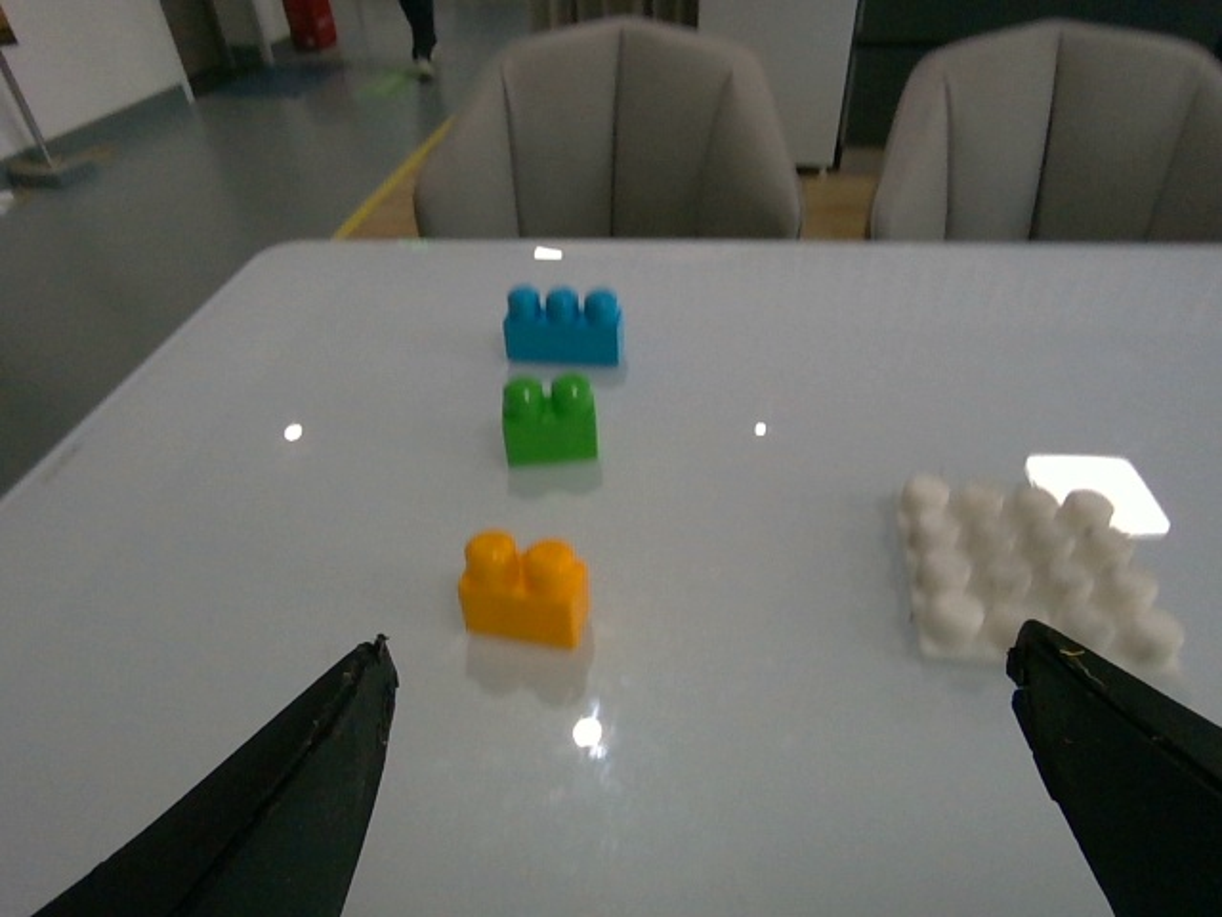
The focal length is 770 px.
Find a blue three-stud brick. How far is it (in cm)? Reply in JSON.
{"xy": [558, 333], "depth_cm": 62.0}
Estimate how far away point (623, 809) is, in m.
0.346
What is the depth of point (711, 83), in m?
0.929
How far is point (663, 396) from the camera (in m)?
0.607
